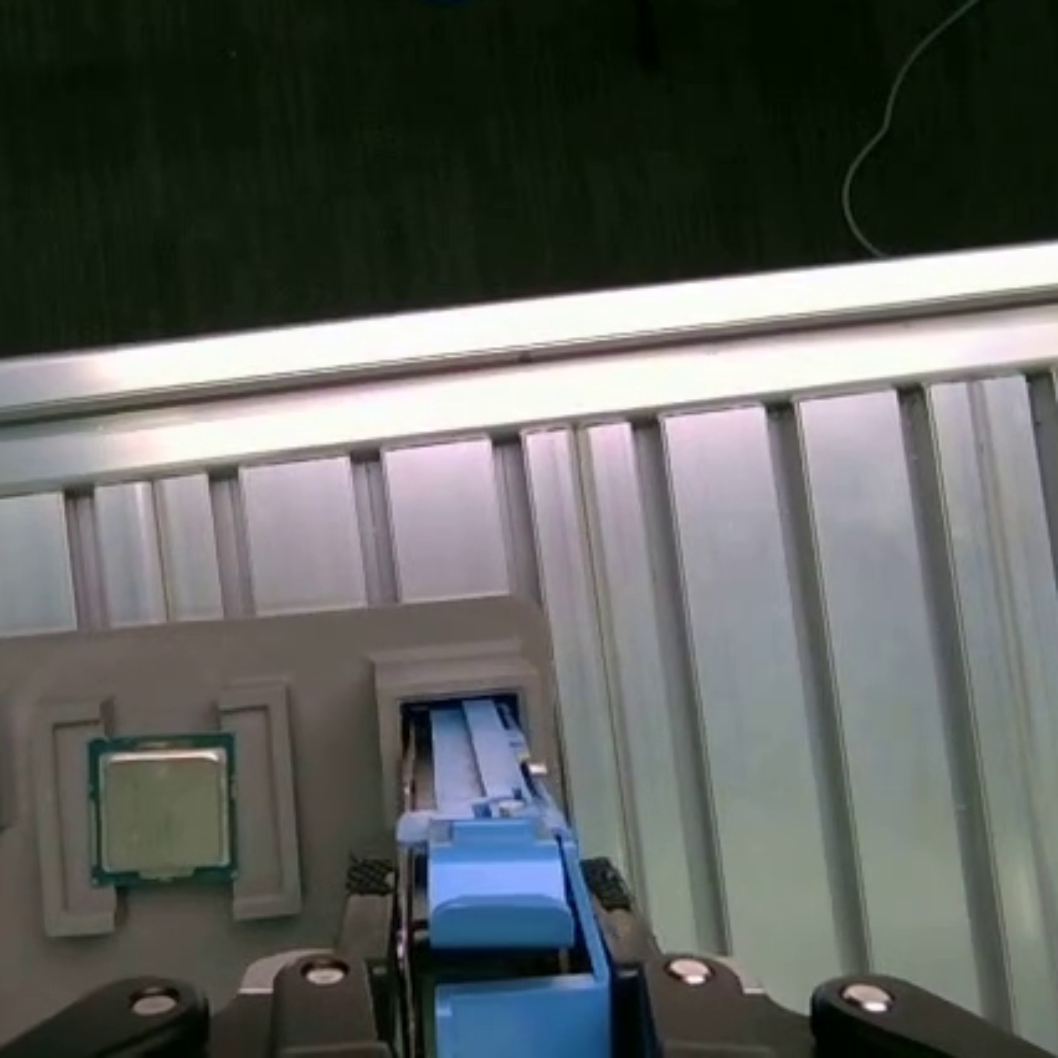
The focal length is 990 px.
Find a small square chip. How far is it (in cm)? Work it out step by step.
Position in the image: (162, 786)
Endpoints: (160, 735), (164, 879)
Apparent size = sqrt((164 - 160)^2 + (879 - 735)^2) = 144 px
True size ≈ 3.6 cm
Depth = focal length * true size / apparent size = 990 * 3.6 / 144 = 24.8 cm
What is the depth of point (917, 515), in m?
0.283
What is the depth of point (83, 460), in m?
0.270
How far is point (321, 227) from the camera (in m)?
1.082
